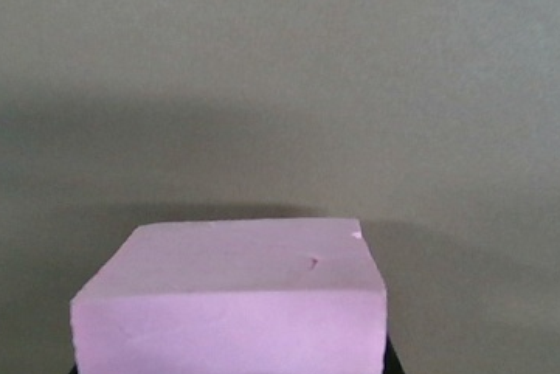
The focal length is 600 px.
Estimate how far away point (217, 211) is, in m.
0.212
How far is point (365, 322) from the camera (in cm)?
12.5
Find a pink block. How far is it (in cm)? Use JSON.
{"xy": [230, 335], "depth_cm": 12.6}
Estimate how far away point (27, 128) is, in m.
0.220
